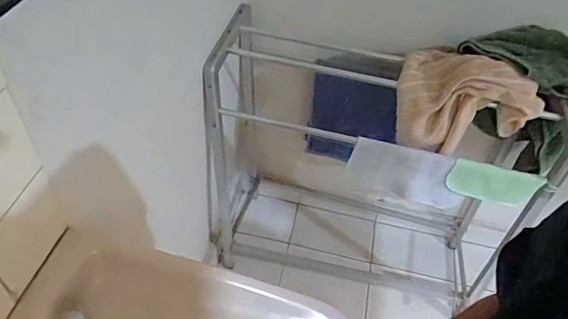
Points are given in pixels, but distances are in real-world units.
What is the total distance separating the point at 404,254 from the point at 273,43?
3.287ft

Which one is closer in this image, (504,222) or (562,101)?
(562,101)

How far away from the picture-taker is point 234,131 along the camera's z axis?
149.8cm

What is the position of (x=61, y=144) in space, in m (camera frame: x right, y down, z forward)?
(-0.625, -0.043, 1.281)

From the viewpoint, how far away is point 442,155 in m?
1.078

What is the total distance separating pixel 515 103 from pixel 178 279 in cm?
78.5

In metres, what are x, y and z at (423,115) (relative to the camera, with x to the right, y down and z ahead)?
(0.319, -0.100, 1.046)

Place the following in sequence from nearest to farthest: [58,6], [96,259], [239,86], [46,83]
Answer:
[96,259], [58,6], [46,83], [239,86]

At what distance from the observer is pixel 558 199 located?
1060 millimetres

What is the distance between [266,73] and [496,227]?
40.69 inches

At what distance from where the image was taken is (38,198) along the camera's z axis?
504 millimetres

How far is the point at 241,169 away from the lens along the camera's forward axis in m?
1.701

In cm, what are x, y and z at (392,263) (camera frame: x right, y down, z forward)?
(42.5, 40.6, 178.3)

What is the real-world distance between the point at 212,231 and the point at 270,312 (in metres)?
0.988

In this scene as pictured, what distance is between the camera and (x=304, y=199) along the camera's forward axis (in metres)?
1.807

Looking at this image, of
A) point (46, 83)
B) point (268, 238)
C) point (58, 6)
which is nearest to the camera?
point (58, 6)

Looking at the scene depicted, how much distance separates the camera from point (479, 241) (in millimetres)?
1773

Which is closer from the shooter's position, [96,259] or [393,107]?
[96,259]

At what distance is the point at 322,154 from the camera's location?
1.568 metres

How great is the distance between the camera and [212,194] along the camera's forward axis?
4.574 feet

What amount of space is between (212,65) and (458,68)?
0.554m

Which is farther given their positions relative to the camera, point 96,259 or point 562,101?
point 562,101

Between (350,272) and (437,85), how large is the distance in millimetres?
769
